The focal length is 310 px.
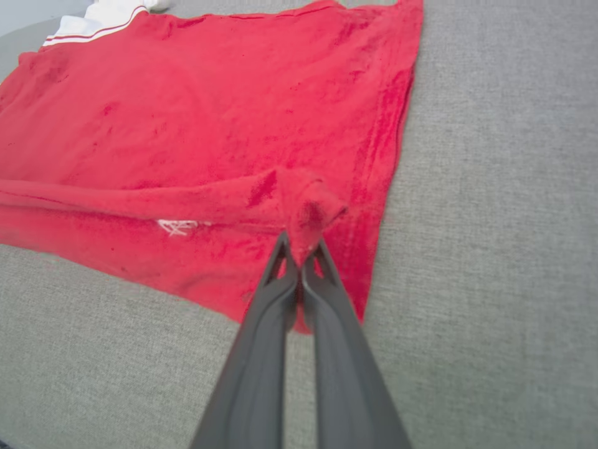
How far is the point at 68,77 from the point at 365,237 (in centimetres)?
35.5

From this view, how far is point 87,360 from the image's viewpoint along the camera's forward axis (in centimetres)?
18.2

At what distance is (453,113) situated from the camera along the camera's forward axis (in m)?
0.18

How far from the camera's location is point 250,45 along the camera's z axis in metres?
0.26

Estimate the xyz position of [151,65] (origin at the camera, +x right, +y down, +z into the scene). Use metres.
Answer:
(-0.139, -0.150, 0.280)

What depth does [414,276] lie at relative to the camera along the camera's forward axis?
152 mm

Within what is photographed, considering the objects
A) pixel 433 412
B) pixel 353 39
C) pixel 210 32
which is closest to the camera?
pixel 433 412

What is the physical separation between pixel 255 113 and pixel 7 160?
249mm

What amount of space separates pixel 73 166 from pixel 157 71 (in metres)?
0.11

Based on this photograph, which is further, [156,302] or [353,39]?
[353,39]

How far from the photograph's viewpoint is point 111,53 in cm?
31.0

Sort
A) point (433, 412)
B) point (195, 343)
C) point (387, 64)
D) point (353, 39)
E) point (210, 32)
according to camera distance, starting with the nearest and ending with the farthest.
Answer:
point (433, 412) → point (195, 343) → point (387, 64) → point (353, 39) → point (210, 32)

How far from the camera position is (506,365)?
0.431 feet

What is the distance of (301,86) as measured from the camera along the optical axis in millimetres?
219

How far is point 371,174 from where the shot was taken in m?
0.18

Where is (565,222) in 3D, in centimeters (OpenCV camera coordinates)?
(13.1, -0.1, 14.6)

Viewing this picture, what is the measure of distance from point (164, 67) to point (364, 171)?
0.22 m

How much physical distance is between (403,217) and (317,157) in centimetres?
6.4

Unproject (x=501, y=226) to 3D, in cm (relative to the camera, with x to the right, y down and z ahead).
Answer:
(10.2, 0.1, 15.2)

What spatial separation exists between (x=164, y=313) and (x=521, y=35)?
0.968 ft

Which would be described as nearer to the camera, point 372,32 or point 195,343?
point 195,343

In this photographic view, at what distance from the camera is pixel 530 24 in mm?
205

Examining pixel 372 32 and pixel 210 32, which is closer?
pixel 372 32
